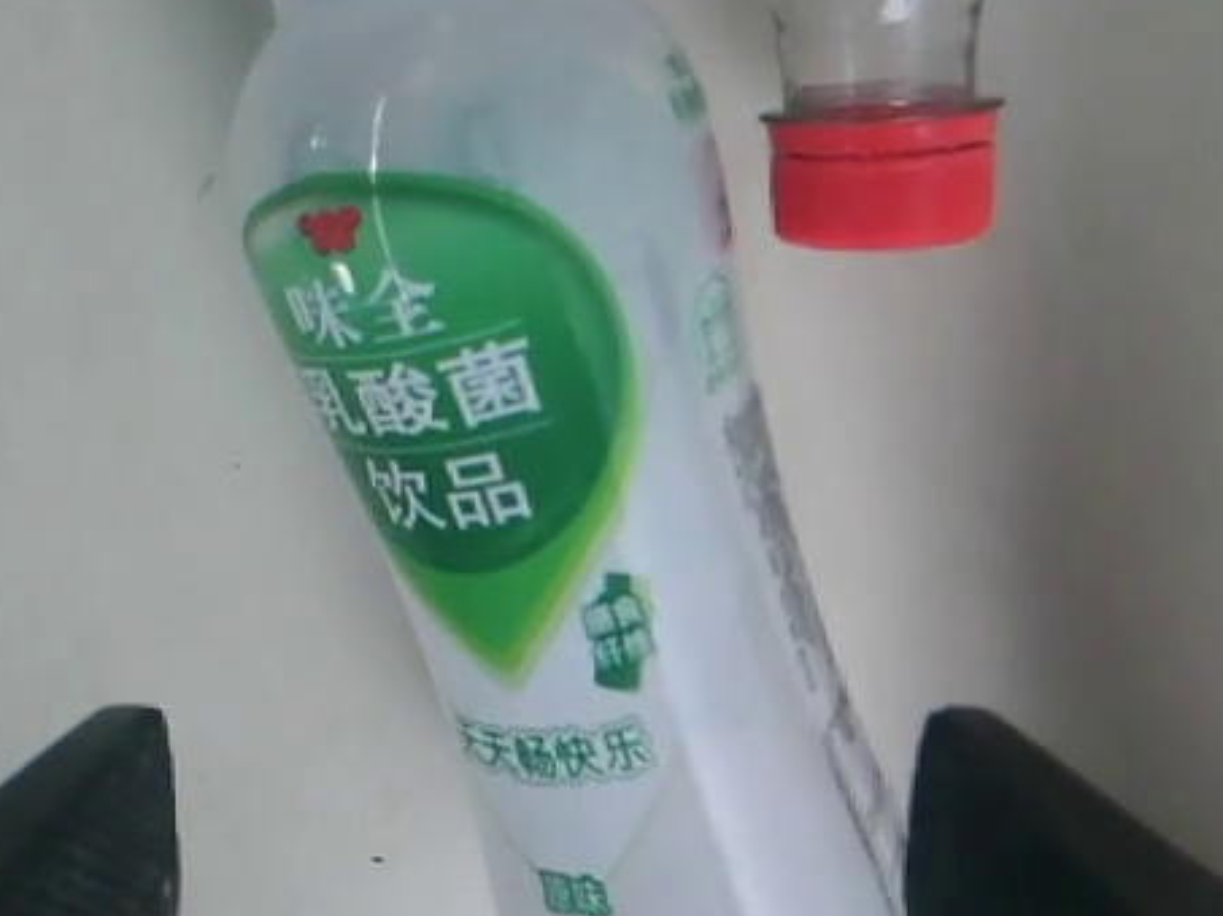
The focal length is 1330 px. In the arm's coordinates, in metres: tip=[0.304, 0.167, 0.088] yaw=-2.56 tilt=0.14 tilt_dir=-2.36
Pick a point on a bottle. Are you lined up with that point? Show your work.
Bottle: at (473, 174)
Where the gripper would land: (478, 567)
Gap right in the image ≈ -0.001 m
Gap up in the image ≈ 0.049 m
Image right, in the arm's axes = (cos(yaw), sin(yaw)) = (cos(-2.56), sin(-2.56)) = (-0.836, -0.549)
Image up, in the arm's axes = (-sin(yaw), cos(yaw)) = (0.549, -0.836)
Move = gap right × image right + gap up × image up = -0.001 × (-0.836, -0.549) + 0.049 × (0.549, -0.836) = (0.028, -0.040) m
New position = tip + move = (0.304, 0.167) + (0.028, -0.040) = (0.332, 0.127) m
Length of the move = √(0.028² + (-0.040)²) = 0.049 m
Lined up (within 0.02 m)? 0.049 ≥ 0.02, so no
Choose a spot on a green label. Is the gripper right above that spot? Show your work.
Green label: at (449, 322)
Where the gripper would land: (478, 567)
Gap right in the image ≈ -0.004 m
Gap up in the image ≈ 0.032 m
Image right, in the arm's axes = (cos(yaw), sin(yaw)) = (cos(-2.56), sin(-2.56)) = (-0.836, -0.549)
Image up, in the arm's axes = (-sin(yaw), cos(yaw)) = (0.549, -0.836)
Move = gap right × image right + gap up × image up = -0.004 × (-0.836, -0.549) + 0.032 × (0.549, -0.836) = (0.021, -0.025) m
New position = tip + move = (0.304, 0.167) + (0.021, -0.025) = (0.325, 0.142) m
Length of the move = √(0.021² + (-0.025)²) = 0.033 m
Lined up (within 0.02 m)? 0.033 ≥ 0.02, so no
